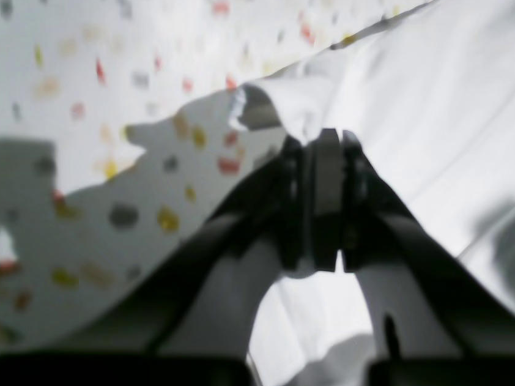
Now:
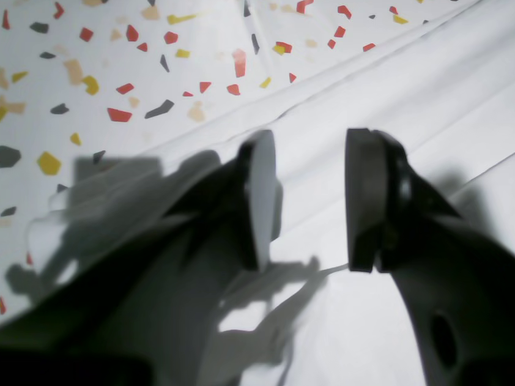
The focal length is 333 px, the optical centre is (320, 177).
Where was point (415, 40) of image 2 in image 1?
[479, 73]
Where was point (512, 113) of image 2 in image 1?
out of view
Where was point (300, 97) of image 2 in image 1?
[390, 134]
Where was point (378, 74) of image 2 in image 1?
[453, 108]
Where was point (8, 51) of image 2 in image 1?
[107, 101]
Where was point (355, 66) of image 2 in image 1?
[434, 101]
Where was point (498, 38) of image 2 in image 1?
out of view
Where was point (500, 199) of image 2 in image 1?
out of view
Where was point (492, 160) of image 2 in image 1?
out of view
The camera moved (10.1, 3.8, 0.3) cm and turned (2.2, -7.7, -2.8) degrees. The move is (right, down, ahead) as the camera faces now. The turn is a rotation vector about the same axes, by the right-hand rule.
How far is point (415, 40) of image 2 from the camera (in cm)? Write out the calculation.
Match in image 1: (479, 73)
Lens distortion: small
Without the rotation = (479, 73) rotated by (-2.2, 7.7, 2.8) degrees = (541, 89)
Parallax in x = 541 - 415 = 126 px
Pixels from centre = 541 - 320 = 221 px
Depth = (focal length × move right - pixels from centre × move ahead) / parallax = (333 × 10.1 - 221 × 0.3) / 126 = (3363.3 - 66.3) / 126 = 3297 / 126 = 26.2 cm
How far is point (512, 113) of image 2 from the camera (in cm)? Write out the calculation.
Match in image 1: out of view, so can't triangulate
Estimated depth ≈ 26.8 cm
